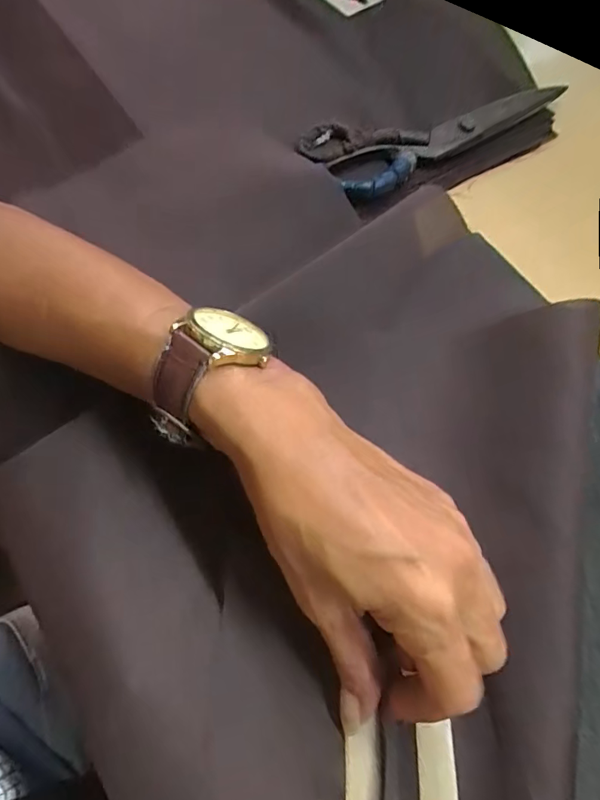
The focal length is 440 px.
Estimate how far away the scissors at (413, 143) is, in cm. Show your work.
Edge pixels: (300, 137), (564, 92)
Physical span across the view: about 20.3 cm
Apparent span = sqrt((564 - 300)^2 + (137 - 92)^2) = 268 px
Distance = focal length * physical span / apparent span = 440 * 20.3 / 268 = 33.3 cm
